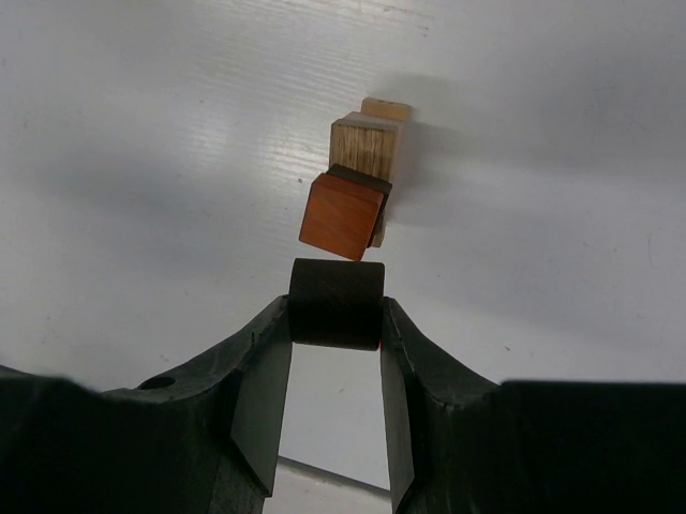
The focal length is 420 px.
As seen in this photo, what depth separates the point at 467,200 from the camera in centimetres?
25.4

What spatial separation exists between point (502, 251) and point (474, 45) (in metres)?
0.12

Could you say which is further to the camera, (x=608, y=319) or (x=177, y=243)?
(x=177, y=243)

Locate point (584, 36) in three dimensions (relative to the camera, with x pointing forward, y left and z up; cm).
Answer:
(20.5, -11.4, 10.7)

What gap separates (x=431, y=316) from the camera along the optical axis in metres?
0.30

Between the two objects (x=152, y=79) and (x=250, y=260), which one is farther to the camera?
(x=250, y=260)

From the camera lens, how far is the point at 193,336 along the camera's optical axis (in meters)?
0.35

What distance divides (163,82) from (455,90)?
177 millimetres

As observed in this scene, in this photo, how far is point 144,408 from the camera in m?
0.04

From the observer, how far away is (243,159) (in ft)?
0.89

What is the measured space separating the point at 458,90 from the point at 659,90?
9.8 centimetres

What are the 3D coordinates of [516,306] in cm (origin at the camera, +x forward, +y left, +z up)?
(28.0, -10.9, -3.5)

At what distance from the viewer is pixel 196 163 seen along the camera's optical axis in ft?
0.92

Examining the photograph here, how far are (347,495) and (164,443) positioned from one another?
0.41m

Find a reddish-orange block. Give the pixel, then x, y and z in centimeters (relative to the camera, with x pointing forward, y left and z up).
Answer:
(343, 217), at (18.0, 0.4, 1.6)

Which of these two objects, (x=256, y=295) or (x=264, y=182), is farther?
(x=256, y=295)

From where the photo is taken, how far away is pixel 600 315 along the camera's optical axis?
0.885 feet

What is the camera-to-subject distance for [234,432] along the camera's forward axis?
0.252ft

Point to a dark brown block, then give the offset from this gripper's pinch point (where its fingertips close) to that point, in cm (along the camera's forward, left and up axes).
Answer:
(338, 299), offset (-1.6, -0.1, 0.4)
